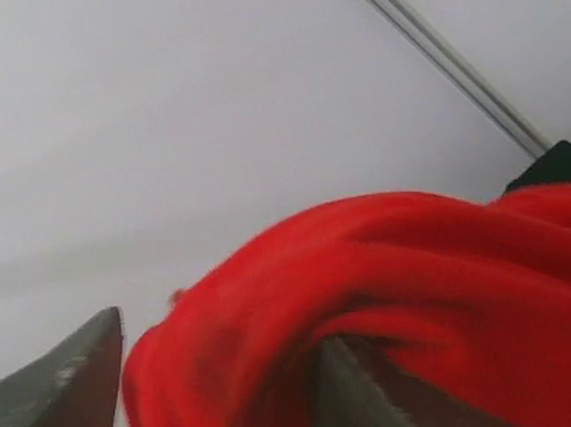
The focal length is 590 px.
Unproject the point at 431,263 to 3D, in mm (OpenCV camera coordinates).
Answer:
(29, 10, 124)

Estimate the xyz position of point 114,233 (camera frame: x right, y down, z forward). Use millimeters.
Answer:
(-248, 29, 832)

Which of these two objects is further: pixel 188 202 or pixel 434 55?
pixel 434 55

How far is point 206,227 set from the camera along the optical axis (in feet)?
2.898

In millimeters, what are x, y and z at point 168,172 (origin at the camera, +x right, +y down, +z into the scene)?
(-173, -59, 857)

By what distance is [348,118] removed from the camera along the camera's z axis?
0.954m

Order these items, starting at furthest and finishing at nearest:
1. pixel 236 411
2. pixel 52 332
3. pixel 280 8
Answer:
1. pixel 280 8
2. pixel 52 332
3. pixel 236 411

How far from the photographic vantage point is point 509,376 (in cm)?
12.9

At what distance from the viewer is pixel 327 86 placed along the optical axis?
938 millimetres

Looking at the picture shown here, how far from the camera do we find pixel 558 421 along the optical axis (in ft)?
0.426

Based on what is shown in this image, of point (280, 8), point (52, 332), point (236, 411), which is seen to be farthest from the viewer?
point (280, 8)

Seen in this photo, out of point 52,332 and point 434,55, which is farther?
point 434,55

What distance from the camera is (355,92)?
95.6 cm

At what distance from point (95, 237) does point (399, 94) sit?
52.9 centimetres

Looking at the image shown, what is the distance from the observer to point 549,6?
31.03 inches

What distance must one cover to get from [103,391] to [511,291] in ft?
0.277

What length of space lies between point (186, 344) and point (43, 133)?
74.5cm

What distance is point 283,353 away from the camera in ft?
0.396

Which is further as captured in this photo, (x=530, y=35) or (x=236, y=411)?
(x=530, y=35)

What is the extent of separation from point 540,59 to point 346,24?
280 millimetres

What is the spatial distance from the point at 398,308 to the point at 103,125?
764 millimetres

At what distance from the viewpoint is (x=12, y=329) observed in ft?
2.580

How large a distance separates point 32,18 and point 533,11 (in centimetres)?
66.2
